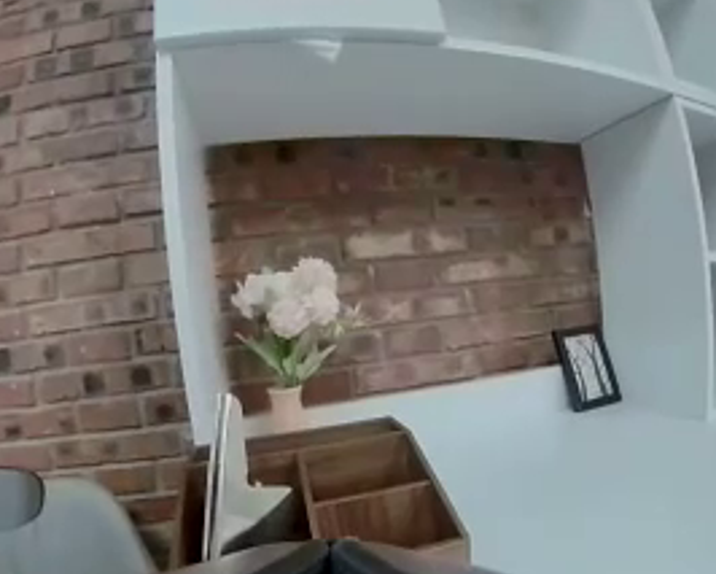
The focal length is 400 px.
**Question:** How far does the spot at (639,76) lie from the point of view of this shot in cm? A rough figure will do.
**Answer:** approximately 51 cm

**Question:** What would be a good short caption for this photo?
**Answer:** White shelving against a brick wall

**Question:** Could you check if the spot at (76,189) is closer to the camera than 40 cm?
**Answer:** nope

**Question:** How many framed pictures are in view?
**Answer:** One

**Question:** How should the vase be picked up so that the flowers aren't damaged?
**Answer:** Gently, by the vase's body

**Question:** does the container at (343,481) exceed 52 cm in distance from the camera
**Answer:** nope

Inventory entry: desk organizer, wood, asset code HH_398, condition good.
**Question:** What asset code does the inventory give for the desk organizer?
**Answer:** The desk organizer's asset code is HH_398.

